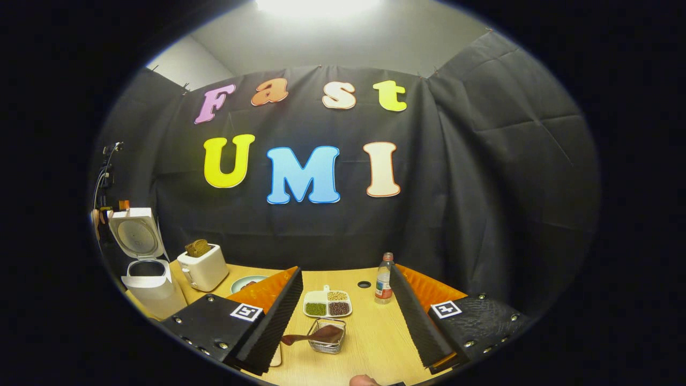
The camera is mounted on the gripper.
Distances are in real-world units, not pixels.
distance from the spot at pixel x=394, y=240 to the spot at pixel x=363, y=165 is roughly 17.2in
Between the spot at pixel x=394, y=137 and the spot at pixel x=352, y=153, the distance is 9.8in.
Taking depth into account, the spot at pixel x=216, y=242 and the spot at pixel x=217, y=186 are 13.7in apart.
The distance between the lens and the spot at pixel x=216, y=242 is 28.8in.
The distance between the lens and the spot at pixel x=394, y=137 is 32.5in.
